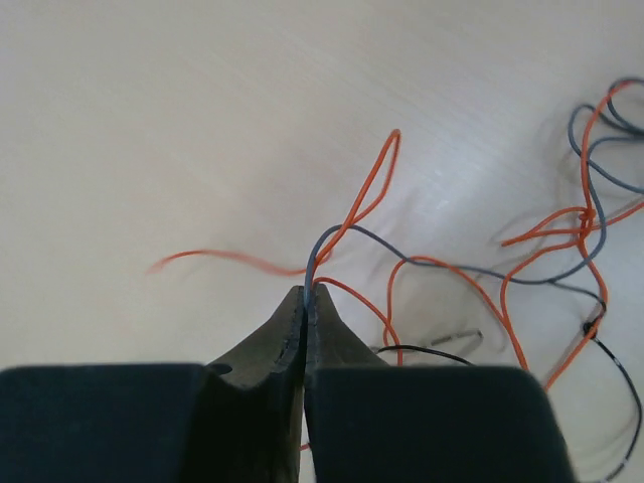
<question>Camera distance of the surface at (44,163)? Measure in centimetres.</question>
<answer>Approx. 26.2 cm</answer>
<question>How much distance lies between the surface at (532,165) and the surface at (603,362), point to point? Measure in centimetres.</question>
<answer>Approx. 9.7 cm</answer>
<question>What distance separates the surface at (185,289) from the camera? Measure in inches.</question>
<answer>Approx. 9.2 in</answer>
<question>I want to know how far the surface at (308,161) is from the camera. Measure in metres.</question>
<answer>Approx. 0.217 m</answer>
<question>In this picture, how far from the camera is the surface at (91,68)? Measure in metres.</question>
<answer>Approx. 0.254 m</answer>
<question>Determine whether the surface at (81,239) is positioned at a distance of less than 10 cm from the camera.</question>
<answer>No</answer>
